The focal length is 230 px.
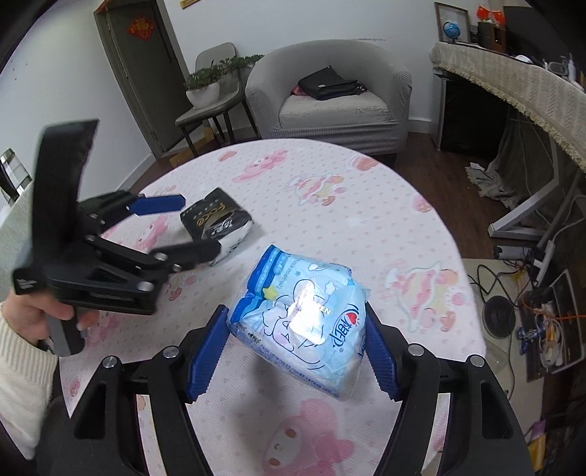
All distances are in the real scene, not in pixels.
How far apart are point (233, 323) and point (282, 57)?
136.5 cm

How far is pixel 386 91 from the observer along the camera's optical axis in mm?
780

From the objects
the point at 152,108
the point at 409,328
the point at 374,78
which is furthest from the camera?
the point at 152,108

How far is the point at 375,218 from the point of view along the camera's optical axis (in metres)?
0.188

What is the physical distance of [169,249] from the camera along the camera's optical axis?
129 mm

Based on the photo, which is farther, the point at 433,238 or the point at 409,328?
the point at 433,238

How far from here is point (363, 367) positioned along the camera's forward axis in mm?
113

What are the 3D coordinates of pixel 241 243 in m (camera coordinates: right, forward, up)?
(-0.047, 0.201, -0.005)

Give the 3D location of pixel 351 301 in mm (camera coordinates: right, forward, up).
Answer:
(26, 96, -28)

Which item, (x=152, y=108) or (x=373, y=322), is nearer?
(x=373, y=322)

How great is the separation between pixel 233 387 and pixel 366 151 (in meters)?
1.033

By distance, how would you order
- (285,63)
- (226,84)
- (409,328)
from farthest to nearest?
(226,84), (285,63), (409,328)

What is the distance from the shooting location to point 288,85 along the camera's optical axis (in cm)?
106.4

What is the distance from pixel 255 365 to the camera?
127 millimetres

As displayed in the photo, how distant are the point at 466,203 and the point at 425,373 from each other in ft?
3.572

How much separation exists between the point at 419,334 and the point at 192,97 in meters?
1.541

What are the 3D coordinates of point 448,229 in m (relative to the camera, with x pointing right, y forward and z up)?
(0.623, 0.754, 0.041)

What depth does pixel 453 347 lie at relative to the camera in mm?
103

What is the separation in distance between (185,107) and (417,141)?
2511 mm

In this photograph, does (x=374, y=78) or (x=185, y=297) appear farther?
(x=374, y=78)

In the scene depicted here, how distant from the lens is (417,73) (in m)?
0.993

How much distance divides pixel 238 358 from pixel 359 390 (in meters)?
0.080

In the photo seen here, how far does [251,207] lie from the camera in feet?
0.761
